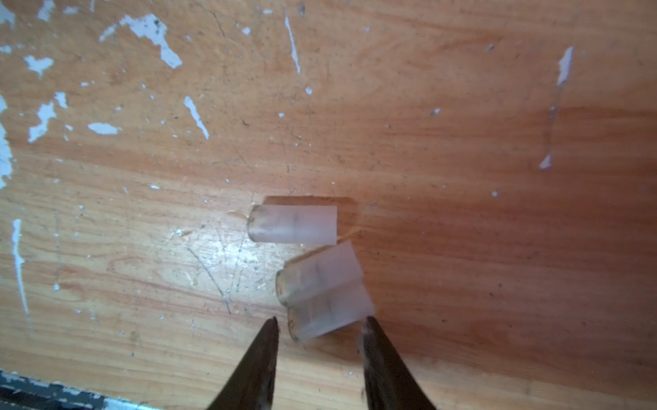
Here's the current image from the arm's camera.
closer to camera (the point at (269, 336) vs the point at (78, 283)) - the point at (269, 336)
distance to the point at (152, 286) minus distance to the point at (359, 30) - 2.5 cm
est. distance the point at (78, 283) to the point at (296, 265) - 11.9 cm
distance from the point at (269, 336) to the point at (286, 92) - 8.9 cm
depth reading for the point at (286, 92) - 9.8 cm
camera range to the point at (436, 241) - 9.9 cm
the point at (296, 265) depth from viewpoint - 10.2 cm
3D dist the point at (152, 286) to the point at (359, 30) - 14.8 cm
